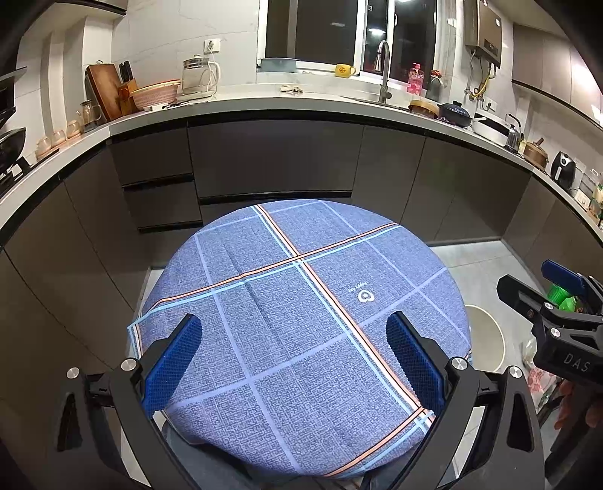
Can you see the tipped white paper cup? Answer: No
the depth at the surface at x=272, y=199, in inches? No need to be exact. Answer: 38 inches
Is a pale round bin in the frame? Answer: Yes
